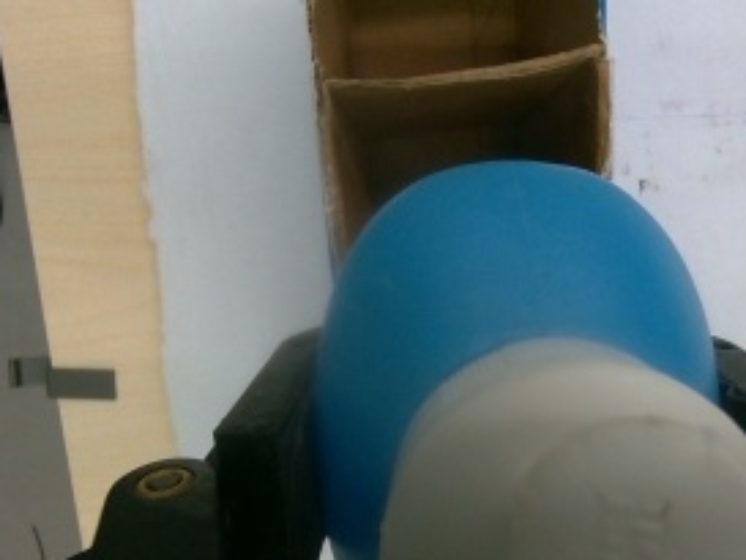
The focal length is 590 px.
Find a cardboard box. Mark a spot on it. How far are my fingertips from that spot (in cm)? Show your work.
Where the fingertips would meet: pixel (499, 362), depth ≈ 11.2 cm
Cardboard box: pixel (460, 83), depth ≈ 19.9 cm
Ahead = object depth - fingertip depth = 19.9 - 11.2 = 8.7 cm
Right of the fingertips ≈ -0.5 cm
Down from the fingertips ≈ -8.9 cm
Distance = sqrt(ahead^2 + right^2 + down^2) = sqrt(8.7^2 + (-0.5)^2 + (-8.9)^2) = 12.5 cm
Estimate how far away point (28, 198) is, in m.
0.368
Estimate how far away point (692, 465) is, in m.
0.052
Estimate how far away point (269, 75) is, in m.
0.350
